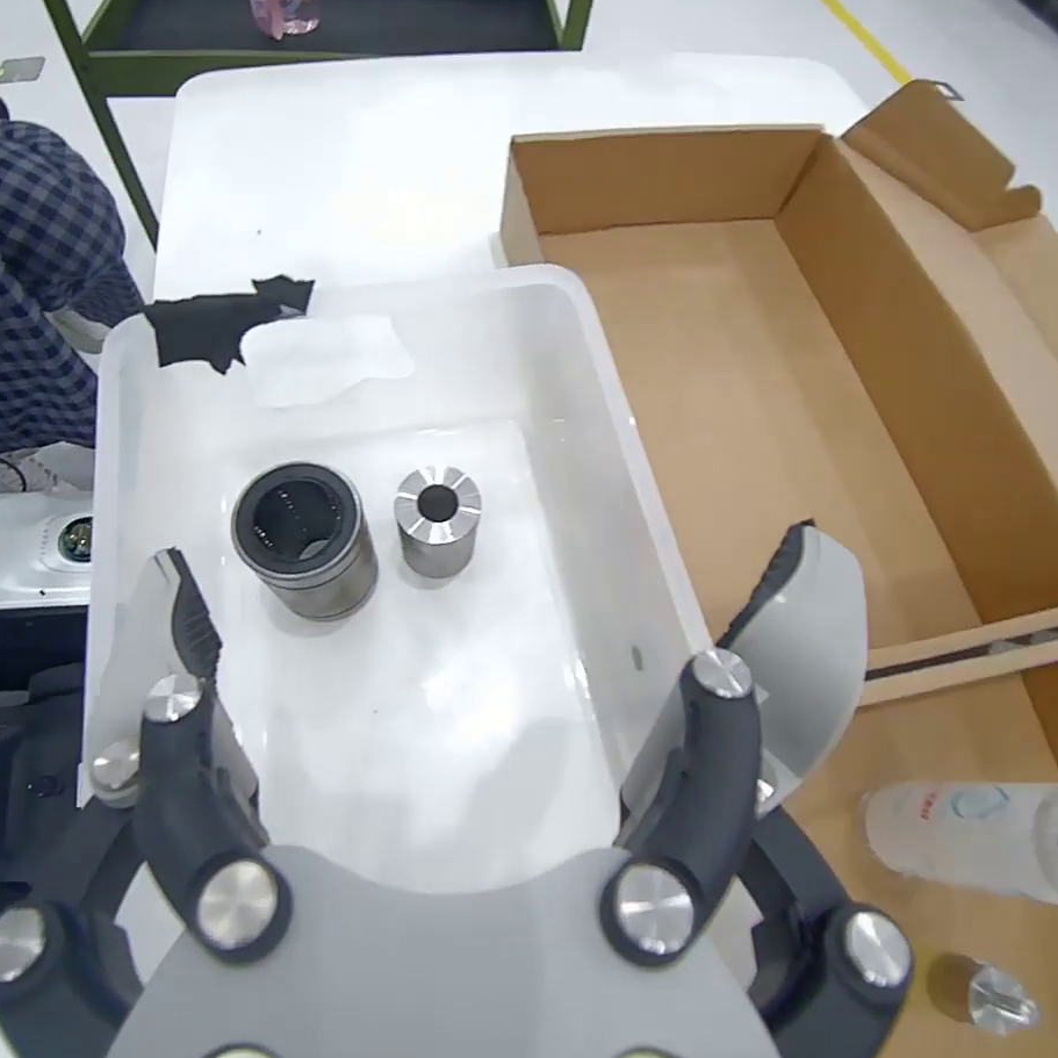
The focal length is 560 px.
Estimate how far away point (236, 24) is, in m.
0.781
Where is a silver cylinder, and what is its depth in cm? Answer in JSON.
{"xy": [438, 519], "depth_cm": 24.2}
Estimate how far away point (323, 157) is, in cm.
40.2
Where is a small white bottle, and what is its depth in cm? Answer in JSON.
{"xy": [1015, 819], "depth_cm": 16.8}
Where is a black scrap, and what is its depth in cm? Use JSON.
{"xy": [229, 323], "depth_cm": 22.5}
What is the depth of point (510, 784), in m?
0.245
